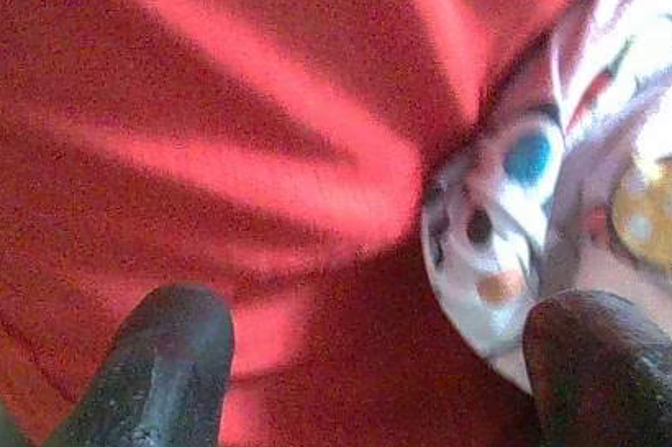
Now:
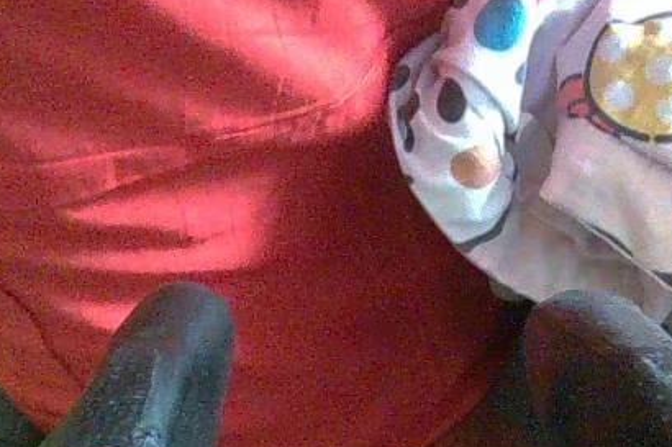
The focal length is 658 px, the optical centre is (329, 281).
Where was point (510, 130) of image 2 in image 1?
[535, 253]
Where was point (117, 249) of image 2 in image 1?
hidden
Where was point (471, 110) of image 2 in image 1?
[498, 236]
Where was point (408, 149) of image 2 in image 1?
[438, 267]
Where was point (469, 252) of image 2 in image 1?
[492, 362]
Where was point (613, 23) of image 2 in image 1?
[637, 158]
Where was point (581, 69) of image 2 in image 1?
[604, 199]
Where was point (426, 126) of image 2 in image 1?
[456, 247]
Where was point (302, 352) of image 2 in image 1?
[330, 439]
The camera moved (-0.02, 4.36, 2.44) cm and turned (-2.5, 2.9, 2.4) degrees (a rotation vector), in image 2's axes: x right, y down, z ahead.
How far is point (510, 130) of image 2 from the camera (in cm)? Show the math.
Same point in image 1: (535, 253)
Lens distortion: small
Corrected for the turn = (535, 253) rotated by (2.5, -2.9, -2.4) degrees = (498, 217)
Disparity in y = 217 - 130 = 87 px
Pixels from centre = 217 - 281 = -64 px
Depth = (focal length · move down - pixels from centre · move ahead) / disparity = (658 · 4.36 - (-64) · 2.44) / 87 = (2868.88 - (-156.16)) / 87 = 3025.04 / 87 = 34.8 cm
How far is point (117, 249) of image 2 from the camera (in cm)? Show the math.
Same point in image 1: hidden, so can't triangulate
Estimated depth ≈ 29.3 cm
